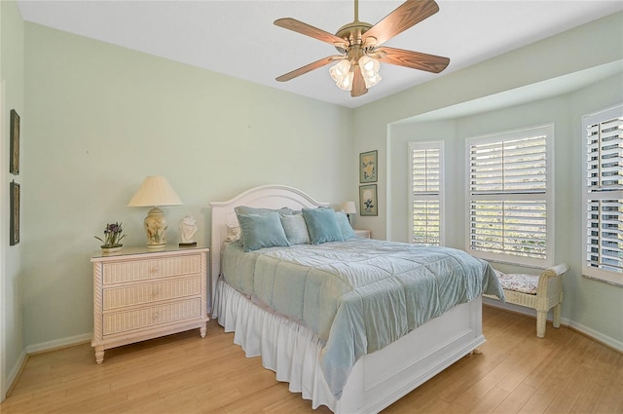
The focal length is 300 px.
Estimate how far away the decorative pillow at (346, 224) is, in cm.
360.7
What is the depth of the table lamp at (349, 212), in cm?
450.4
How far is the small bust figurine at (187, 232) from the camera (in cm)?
295.7
